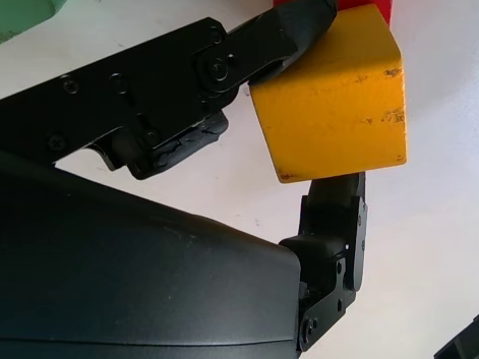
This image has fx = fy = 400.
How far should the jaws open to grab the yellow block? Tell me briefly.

From the image, the width of the yellow block is estimated at 42 millimetres.

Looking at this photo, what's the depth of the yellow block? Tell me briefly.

The camera is separated from the yellow block by 117 millimetres.

